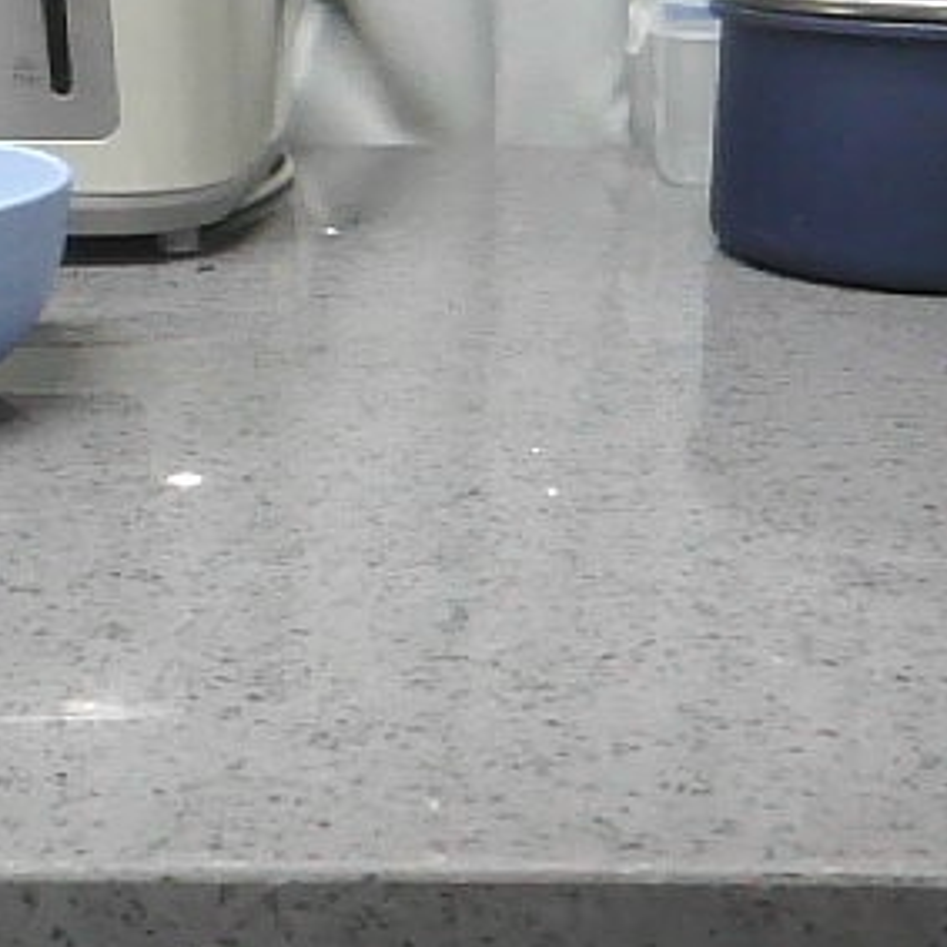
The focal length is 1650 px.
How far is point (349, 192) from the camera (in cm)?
91.2
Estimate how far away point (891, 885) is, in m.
0.243
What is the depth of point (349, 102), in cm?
88.6
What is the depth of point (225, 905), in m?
0.245
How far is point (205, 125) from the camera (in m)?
0.577
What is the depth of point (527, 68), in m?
0.810
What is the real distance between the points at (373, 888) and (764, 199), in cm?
38.1
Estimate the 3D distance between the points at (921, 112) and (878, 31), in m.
0.029
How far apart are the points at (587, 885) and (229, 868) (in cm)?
5.3
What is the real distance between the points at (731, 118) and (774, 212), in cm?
3.8
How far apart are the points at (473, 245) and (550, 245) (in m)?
0.065
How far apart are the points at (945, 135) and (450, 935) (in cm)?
37.0
